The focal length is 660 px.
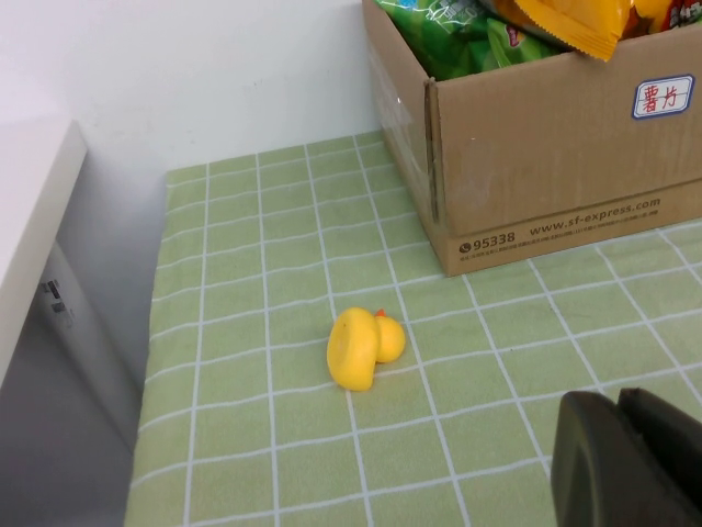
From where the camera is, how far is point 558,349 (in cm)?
40.6

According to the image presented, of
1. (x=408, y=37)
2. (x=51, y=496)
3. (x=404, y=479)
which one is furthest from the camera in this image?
(x=51, y=496)

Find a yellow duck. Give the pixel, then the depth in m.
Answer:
[364, 347], 0.398 m

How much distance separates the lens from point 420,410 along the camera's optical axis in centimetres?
38.7

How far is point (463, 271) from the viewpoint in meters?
0.465

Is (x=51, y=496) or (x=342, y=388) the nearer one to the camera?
(x=342, y=388)

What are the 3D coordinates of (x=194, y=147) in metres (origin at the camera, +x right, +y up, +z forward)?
(-0.147, 0.120, 0.642)

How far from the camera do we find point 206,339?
1.514ft

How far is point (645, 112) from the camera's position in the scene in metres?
0.409

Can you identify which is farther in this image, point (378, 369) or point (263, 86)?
point (263, 86)

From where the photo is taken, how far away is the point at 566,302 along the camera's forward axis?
434 mm

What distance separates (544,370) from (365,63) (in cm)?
34.9

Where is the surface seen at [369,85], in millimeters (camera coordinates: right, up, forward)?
(21, 177, 628)

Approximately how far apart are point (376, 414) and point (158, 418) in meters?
0.136

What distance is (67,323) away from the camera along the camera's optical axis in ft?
1.970

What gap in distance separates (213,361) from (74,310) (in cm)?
22.1

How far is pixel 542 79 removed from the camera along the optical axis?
38.1 centimetres

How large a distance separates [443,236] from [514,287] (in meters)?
0.060
